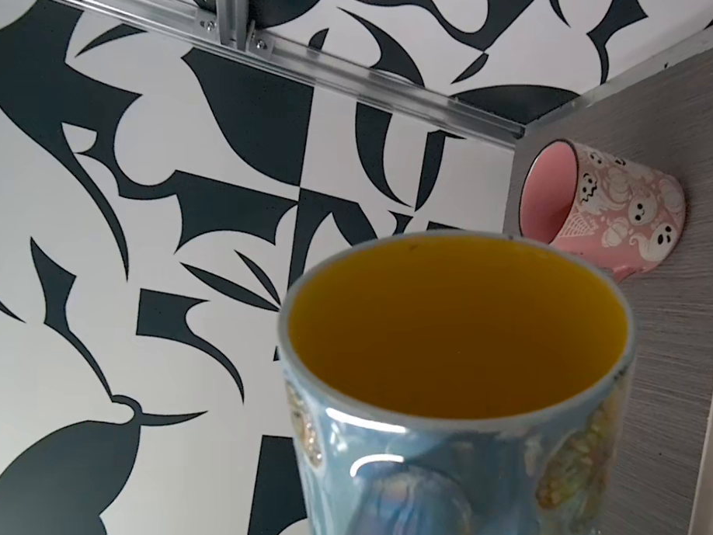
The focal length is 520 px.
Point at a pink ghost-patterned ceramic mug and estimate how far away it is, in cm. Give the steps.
Position in the image: (603, 207)
Opposite edges: (528, 173), (676, 243)
Size in the image = √((676 − 528)² + (243 − 173)²) = 164 px
Real size ≈ 13.9 cm
Distance = focal length × real size / size in the image = 520 × 13.9 / 164 = 44.1 cm
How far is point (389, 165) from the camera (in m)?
0.75
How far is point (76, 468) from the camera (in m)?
0.65
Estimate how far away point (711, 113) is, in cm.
43.9
